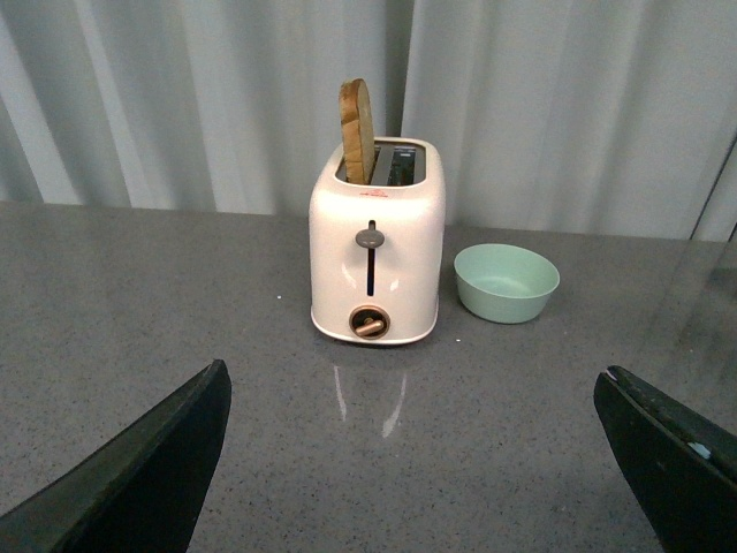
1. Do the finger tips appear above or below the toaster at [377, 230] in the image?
below
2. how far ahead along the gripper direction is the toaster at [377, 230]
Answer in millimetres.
280
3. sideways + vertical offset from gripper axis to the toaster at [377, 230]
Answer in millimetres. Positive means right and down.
(-1, 87)
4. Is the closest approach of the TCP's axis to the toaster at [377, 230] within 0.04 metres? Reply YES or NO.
NO
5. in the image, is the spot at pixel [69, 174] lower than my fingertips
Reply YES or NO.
NO
